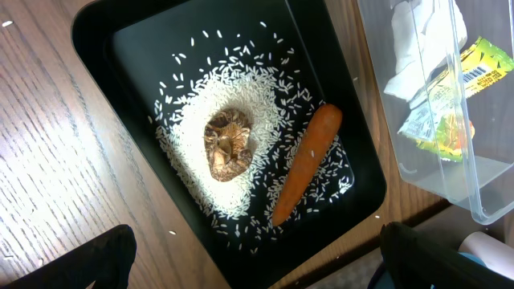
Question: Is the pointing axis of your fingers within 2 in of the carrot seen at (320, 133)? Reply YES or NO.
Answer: NO

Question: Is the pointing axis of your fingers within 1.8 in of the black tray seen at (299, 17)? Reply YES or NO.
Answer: NO

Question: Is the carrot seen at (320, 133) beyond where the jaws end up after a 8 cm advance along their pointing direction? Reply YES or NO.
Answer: YES

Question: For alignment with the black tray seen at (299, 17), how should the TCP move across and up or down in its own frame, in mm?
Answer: 38 mm right; 73 mm up

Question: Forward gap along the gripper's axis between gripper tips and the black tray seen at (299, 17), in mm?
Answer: around 203 mm

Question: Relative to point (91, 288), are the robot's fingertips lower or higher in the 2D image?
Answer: higher

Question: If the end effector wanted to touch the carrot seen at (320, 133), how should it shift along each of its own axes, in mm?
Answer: 60 mm right; 29 mm down; 161 mm forward

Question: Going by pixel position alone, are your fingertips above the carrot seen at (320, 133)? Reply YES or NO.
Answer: NO

